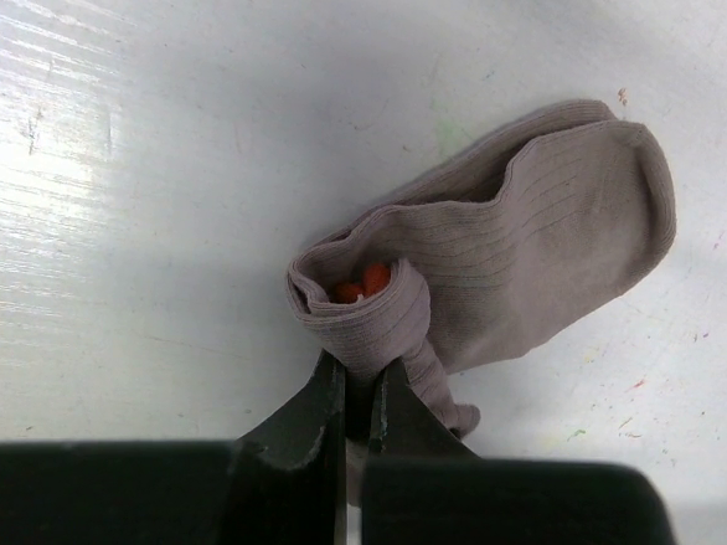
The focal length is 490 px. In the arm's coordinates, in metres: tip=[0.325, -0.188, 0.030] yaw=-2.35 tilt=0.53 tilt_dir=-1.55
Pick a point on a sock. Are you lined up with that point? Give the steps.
Sock: at (544, 222)
Spot straight below the gripper: (348, 323)
Gap right in the image ≈ 0.067 m
Gap up in the image ≈ 0.031 m
Image right, in the arm's axes = (cos(yaw), sin(yaw)) = (cos(-2.35), sin(-2.35)) = (-0.703, -0.711)
Image up, in the arm's axes = (-sin(yaw), cos(yaw)) = (0.711, -0.703)
Move = gap right × image right + gap up × image up = 0.067 × (-0.703, -0.711) + 0.031 × (0.711, -0.703) = (-0.025, -0.069) m
New position = tip + move = (0.325, -0.188) + (-0.025, -0.069) = (0.300, -0.257) m
Length of the move = √((-0.025)² + (-0.069)²) = 0.073 m
Lined up (within 0.02 m)? 0.073 ≥ 0.02, so no
